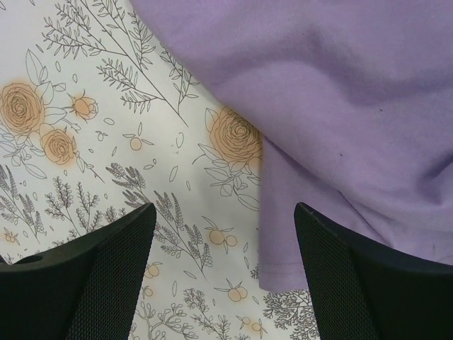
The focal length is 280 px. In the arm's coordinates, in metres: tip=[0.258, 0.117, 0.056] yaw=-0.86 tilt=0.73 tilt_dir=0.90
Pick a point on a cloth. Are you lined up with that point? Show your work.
Cloth: pixel (343, 83)
Spot straight below the gripper: (235, 190)
Gap right in the picture: about 0.066 m
Gap up in the picture: about 0.069 m
Picture right, in the arm's axes = (cos(yaw), sin(yaw)) = (cos(-0.86), sin(-0.86)) = (0.652, -0.758)
Picture up, in the arm's axes = (-sin(yaw), cos(yaw)) = (0.758, 0.652)
Move = gap right * picture right + gap up * picture up = 0.066 * (0.652, -0.758) + 0.069 * (0.758, 0.652) = (0.095, -0.005) m
Goal = tip + move = (0.258, 0.117) + (0.095, -0.005) = (0.353, 0.112) m
Distance to move = sqrt(0.095^2 + (-0.005)^2) = 0.095 m
Lined up (within 0.02 m)? 0.095 >= 0.02, so no
